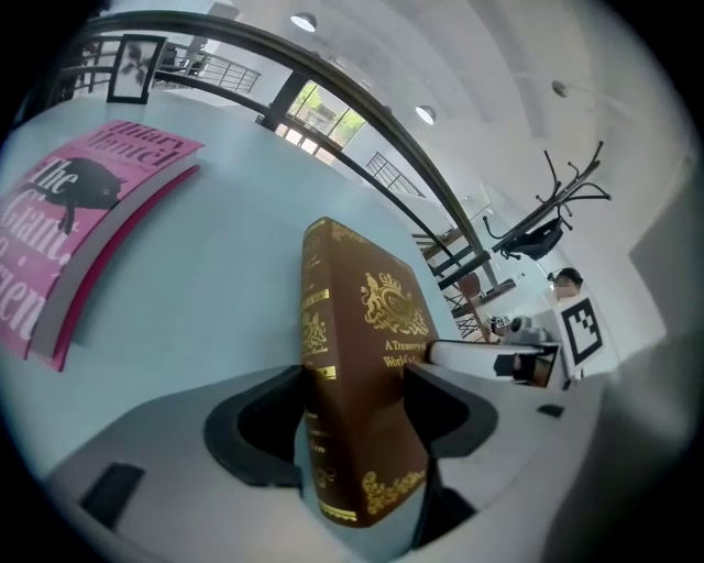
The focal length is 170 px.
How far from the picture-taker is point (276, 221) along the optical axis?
182 mm

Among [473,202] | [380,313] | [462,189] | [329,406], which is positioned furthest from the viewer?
[473,202]

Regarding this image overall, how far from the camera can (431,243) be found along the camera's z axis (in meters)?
3.030

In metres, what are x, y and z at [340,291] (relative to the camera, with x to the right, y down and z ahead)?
(-0.011, 0.007, 0.122)

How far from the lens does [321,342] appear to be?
4.15 inches

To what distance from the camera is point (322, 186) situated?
33.9 centimetres

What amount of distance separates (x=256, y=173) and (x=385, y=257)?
235 millimetres

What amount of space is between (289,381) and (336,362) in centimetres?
3.0

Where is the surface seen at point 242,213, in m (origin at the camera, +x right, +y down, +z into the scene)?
(-0.122, -0.075, 0.152)

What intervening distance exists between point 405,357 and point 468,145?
5023mm

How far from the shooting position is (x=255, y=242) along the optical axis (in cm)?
14.7

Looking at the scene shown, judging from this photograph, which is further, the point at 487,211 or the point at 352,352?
the point at 487,211

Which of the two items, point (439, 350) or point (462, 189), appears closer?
point (439, 350)

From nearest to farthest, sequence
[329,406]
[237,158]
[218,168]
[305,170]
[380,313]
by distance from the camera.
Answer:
[329,406] → [380,313] → [218,168] → [237,158] → [305,170]

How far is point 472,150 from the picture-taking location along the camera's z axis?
2731 mm

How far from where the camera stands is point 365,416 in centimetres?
8.9

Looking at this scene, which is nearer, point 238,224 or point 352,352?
point 352,352

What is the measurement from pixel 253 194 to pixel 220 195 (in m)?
0.045

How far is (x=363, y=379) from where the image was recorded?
10.0 cm

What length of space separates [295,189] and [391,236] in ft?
0.946

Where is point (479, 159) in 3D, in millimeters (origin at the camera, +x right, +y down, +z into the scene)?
(2762, -2735, 2650)

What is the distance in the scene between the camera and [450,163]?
3.163 metres

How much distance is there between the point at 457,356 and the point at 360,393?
9.2cm
